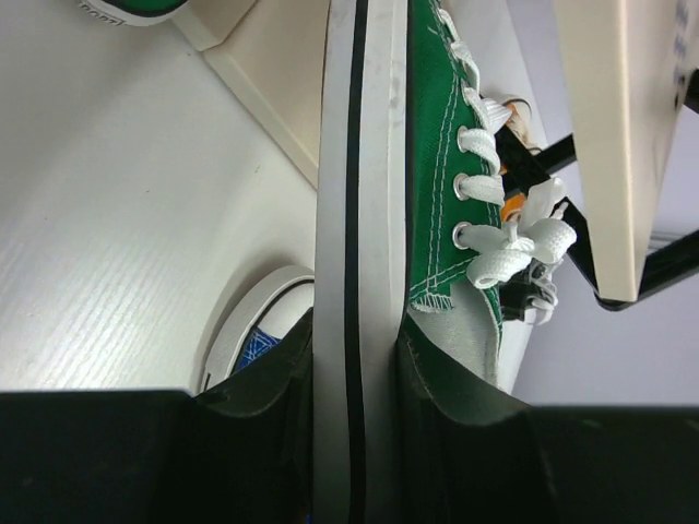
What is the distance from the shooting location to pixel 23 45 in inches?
8.04

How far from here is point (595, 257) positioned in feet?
0.84

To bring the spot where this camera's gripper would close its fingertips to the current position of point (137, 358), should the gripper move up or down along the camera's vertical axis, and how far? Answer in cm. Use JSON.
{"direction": "down", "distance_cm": 4.2}

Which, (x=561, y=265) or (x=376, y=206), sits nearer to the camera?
(x=376, y=206)

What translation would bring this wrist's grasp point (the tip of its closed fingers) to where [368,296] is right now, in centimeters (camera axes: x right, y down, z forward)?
(0.2, -1.1, -4.5)

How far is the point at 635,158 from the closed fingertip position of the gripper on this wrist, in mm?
159

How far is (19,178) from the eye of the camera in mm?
211

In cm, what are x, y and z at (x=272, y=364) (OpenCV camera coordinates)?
(-1.8, 2.2, 9.3)

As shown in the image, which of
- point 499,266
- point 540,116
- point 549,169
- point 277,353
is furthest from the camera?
point 540,116

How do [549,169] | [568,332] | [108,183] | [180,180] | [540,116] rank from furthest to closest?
[568,332] > [540,116] > [549,169] > [180,180] > [108,183]

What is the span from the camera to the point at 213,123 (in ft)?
0.93

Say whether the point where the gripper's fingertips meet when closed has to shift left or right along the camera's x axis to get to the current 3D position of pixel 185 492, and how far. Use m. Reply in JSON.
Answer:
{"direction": "left", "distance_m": 0.017}

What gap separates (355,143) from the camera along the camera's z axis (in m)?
0.11

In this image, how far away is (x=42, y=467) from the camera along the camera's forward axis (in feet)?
0.10

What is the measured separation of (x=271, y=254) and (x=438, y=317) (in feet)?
0.69

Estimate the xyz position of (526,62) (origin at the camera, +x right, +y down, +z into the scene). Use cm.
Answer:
(26.2, -30.4, 64.3)

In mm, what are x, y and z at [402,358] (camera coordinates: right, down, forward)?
(11, 23, 101)

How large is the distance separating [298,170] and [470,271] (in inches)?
9.15

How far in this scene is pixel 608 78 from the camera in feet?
0.52

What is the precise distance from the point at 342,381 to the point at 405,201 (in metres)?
0.05

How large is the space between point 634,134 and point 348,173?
0.16 meters

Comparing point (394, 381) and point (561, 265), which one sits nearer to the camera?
point (394, 381)

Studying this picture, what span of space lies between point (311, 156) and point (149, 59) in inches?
4.76

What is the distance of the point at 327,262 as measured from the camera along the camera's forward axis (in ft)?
0.35

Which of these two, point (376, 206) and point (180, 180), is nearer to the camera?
point (376, 206)

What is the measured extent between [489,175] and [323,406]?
104 millimetres

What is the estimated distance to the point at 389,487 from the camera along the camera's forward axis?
3.81 inches
